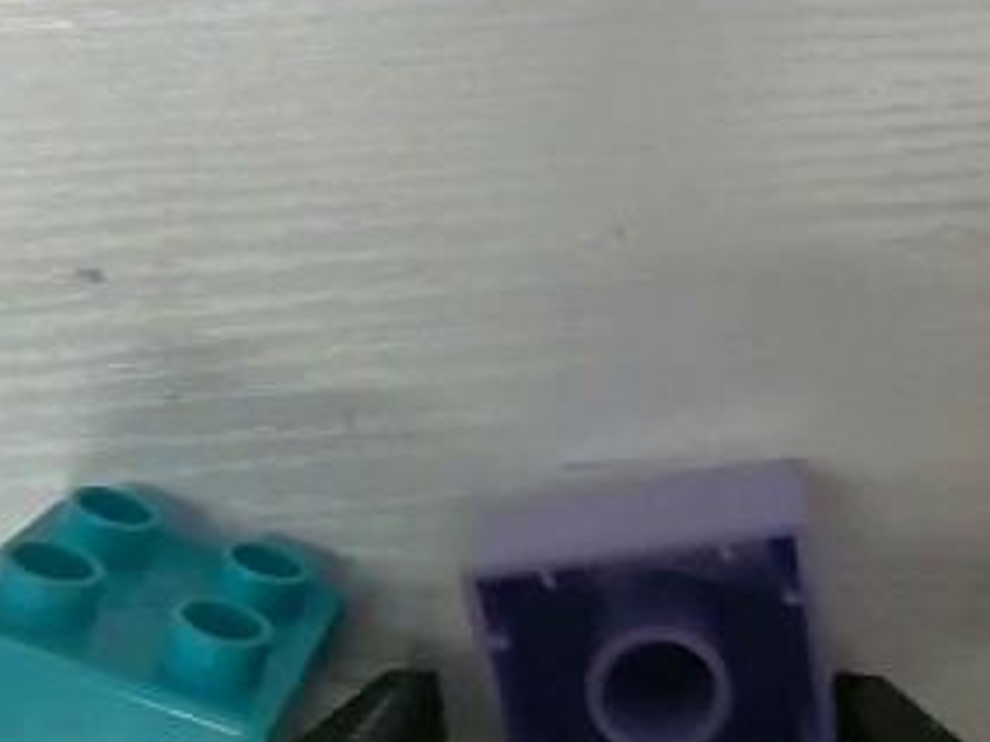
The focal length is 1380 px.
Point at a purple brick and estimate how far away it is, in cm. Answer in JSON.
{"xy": [645, 617], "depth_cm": 13.1}
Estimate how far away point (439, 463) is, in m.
0.14
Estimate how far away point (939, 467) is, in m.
0.14
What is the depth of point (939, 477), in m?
0.14
